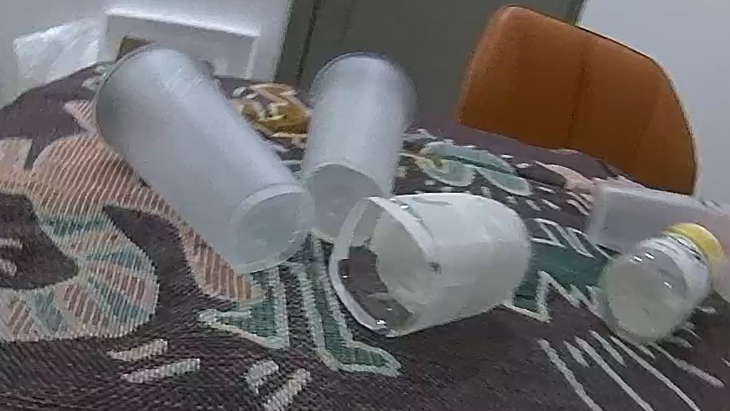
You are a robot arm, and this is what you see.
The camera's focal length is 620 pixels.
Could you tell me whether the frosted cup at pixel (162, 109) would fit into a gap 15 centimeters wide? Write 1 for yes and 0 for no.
1
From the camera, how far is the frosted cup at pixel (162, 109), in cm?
34.7 centimeters
